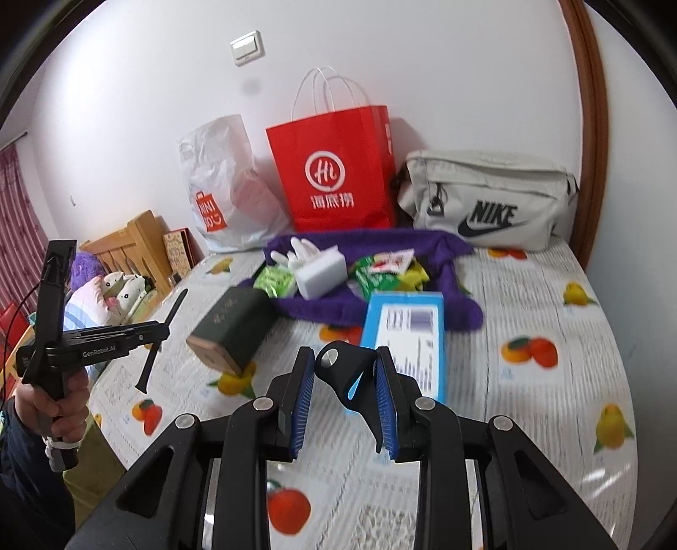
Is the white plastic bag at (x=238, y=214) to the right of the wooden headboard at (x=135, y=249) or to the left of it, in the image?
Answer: right
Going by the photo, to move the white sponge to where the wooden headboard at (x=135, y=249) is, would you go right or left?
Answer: left
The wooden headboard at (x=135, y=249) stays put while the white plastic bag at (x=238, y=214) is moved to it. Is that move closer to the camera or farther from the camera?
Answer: farther
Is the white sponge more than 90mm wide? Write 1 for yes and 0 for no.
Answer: 0
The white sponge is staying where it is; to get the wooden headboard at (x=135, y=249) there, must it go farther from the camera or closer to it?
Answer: closer
